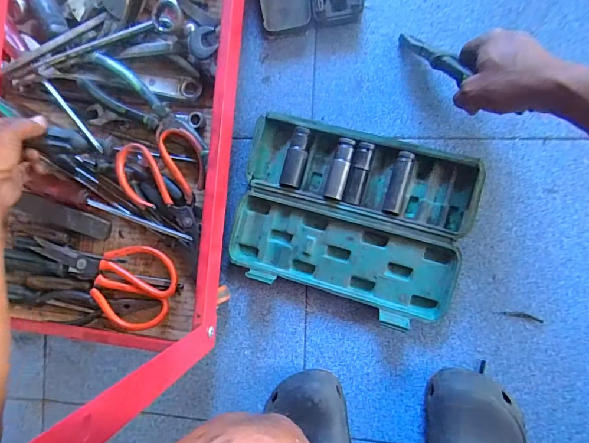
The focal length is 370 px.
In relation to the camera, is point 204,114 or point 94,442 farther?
point 204,114

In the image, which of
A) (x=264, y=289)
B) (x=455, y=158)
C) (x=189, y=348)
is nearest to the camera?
(x=189, y=348)

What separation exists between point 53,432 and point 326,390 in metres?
0.314

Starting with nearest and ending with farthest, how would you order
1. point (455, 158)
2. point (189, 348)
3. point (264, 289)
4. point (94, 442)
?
point (94, 442)
point (189, 348)
point (455, 158)
point (264, 289)

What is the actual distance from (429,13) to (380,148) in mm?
188

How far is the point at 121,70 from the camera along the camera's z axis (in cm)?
44.2

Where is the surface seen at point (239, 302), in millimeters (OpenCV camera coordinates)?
(-77, 114, 519)

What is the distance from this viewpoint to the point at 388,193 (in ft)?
1.525

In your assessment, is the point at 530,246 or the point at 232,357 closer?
the point at 530,246

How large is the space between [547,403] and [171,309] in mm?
479

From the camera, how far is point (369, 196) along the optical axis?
481 mm

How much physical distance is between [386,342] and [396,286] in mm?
80

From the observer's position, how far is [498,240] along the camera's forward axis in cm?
46.4

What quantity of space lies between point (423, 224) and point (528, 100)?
0.575 feet

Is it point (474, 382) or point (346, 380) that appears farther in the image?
point (346, 380)

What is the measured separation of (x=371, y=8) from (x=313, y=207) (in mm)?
274

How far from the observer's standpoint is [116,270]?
454mm

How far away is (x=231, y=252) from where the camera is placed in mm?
499

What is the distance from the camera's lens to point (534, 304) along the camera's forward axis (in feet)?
1.490

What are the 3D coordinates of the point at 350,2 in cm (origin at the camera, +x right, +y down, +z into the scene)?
(7.1, -28.0, 47.2)

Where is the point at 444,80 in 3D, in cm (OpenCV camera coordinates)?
(19.1, -18.0, 47.2)

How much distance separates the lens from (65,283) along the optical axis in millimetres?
468

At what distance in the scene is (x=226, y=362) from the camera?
1.710 feet
